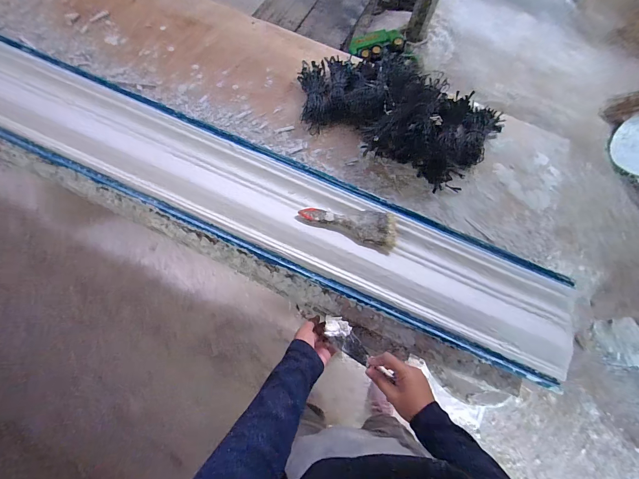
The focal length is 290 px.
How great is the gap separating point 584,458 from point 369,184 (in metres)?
1.510

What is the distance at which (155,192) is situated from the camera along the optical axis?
0.534m

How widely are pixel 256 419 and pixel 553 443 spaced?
1.456m

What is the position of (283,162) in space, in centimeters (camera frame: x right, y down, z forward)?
(-7.1, -15.1, 57.4)

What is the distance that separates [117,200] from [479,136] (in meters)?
0.761

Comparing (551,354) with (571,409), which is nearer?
(551,354)

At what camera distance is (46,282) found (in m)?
1.361

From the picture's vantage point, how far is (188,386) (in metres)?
1.229

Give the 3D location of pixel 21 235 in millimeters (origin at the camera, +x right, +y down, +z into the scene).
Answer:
(-1429, -20, 1410)

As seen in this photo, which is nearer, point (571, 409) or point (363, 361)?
point (363, 361)

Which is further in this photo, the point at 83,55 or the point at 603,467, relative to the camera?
the point at 603,467

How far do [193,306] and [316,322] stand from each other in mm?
957

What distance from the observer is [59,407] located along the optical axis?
4.136 feet

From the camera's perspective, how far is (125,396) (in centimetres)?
125.7

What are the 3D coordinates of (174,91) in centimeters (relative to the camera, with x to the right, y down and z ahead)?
(-33.7, -34.3, 68.2)

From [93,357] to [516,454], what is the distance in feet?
5.956

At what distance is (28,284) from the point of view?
1.363 meters

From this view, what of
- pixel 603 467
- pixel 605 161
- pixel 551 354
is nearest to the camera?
pixel 551 354

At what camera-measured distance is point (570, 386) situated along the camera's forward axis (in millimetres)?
1285

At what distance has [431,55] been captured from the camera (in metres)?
1.714

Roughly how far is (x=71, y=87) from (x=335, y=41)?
37.04 inches

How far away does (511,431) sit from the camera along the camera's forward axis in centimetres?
120.2

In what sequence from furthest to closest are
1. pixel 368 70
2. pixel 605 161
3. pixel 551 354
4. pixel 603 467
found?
pixel 605 161 > pixel 603 467 > pixel 368 70 > pixel 551 354
